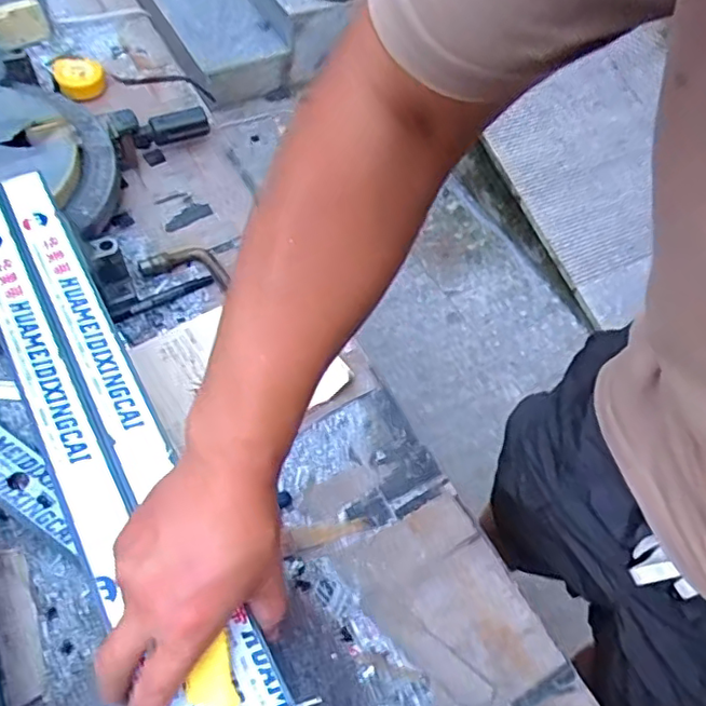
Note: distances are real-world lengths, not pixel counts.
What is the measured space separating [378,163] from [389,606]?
16.72 inches

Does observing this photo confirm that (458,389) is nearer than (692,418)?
No

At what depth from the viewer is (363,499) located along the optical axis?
0.65m

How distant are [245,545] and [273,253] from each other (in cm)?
17.5

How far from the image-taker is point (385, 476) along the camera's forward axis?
65.3 centimetres

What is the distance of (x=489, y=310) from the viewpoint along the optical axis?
5.597ft

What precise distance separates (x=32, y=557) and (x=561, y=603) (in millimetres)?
908

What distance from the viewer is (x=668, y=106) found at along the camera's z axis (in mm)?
251

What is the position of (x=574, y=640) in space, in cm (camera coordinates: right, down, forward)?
(39.3, 50.9, 111.5)

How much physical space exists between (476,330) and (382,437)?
1.05 m

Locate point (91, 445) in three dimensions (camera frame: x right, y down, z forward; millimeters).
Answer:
(-202, 71, 486)

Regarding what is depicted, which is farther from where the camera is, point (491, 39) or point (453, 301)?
point (453, 301)

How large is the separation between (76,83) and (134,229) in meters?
0.32

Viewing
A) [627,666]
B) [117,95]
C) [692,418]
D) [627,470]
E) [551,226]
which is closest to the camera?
[692,418]

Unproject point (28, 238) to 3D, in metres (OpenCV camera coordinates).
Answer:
(-0.307, -0.109, 0.595)

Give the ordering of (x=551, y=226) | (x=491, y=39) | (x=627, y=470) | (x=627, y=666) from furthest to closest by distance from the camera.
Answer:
(x=551, y=226) > (x=627, y=666) > (x=627, y=470) > (x=491, y=39)

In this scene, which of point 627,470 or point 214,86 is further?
point 214,86

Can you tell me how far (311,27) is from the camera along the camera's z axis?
6.874ft

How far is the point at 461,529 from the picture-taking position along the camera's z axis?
618mm

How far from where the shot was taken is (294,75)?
221.5 centimetres

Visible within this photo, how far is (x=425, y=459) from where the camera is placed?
659 millimetres

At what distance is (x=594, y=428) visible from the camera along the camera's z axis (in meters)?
0.61

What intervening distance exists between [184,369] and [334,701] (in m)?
0.37
